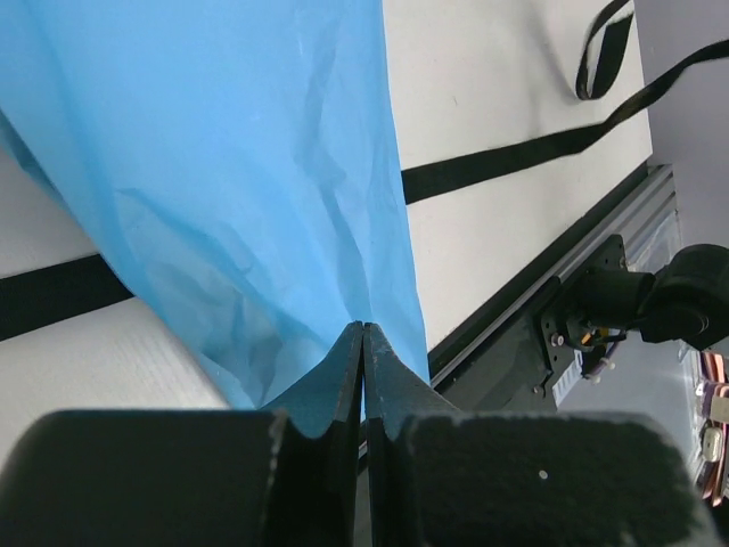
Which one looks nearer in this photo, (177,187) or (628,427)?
(628,427)

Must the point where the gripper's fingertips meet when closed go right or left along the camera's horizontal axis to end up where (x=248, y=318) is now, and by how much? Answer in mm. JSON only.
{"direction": "left", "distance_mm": 64}

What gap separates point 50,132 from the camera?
189 millimetres

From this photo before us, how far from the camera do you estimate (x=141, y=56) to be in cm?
20.8

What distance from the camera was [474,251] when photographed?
38.0cm

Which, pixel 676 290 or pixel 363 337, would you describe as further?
pixel 676 290

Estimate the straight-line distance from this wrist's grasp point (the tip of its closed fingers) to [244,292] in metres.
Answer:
0.117

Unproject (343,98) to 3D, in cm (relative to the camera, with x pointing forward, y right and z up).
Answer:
(28.5, -1.5, 11.7)

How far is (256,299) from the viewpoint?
0.823 ft

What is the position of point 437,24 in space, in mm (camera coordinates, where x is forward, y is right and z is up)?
(336, 54, 194)

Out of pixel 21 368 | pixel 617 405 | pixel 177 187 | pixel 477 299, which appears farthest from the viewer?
pixel 617 405

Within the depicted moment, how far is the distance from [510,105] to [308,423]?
40.0cm

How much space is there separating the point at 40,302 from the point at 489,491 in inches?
8.77

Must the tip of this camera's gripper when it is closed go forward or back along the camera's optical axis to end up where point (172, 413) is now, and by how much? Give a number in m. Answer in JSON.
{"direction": "back", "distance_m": 0.115}

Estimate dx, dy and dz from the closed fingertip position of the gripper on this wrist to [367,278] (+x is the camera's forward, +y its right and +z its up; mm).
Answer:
(156, 2, 19)

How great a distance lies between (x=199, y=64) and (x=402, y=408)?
0.715ft

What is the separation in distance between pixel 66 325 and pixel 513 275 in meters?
0.353

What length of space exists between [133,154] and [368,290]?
0.162 meters

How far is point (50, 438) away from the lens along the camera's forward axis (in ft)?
0.108

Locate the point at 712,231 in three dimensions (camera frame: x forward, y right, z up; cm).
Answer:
(66.2, 51.8, 7.3)

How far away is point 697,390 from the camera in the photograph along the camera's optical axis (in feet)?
2.605

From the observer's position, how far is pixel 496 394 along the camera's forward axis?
1.342ft

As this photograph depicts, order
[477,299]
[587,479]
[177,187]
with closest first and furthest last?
[587,479], [177,187], [477,299]

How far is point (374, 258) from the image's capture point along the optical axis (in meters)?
0.309

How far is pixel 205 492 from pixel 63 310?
21.1cm

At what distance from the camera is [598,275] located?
47.4cm

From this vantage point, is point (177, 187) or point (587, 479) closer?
point (587, 479)
